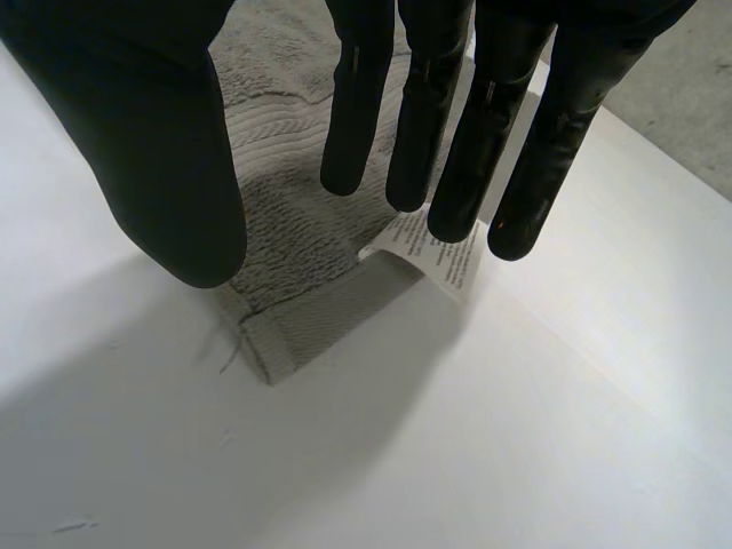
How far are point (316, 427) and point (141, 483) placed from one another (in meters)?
0.04

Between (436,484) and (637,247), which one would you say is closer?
(436,484)

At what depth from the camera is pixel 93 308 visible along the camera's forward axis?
0.12 meters

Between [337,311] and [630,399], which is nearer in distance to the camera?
[337,311]

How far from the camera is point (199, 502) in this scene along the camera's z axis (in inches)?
4.12

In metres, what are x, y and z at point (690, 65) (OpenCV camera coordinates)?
(0.404, -0.253, 0.550)

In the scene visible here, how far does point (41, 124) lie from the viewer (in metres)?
0.16

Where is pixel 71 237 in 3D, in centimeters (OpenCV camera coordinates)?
(-8.6, -1.0, 13.3)

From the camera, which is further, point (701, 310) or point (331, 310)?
point (701, 310)

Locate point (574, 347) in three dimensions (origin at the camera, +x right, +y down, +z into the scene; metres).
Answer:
(0.095, 0.034, 0.200)

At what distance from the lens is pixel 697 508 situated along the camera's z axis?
172mm

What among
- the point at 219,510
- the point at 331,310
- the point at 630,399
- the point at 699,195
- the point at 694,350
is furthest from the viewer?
the point at 699,195

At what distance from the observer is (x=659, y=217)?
1.247 ft

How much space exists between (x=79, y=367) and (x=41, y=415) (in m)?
0.01

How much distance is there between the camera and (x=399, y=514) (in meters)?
0.12

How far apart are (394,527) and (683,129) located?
66.6 centimetres

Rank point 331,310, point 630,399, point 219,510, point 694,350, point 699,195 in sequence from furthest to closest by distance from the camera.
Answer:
1. point 699,195
2. point 694,350
3. point 630,399
4. point 331,310
5. point 219,510

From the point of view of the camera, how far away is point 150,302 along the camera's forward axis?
130 millimetres

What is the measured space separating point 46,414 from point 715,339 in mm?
333

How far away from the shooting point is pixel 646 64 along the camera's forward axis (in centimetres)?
57.1

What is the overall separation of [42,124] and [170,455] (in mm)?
126

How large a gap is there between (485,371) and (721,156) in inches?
23.86

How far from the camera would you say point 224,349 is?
13.0cm
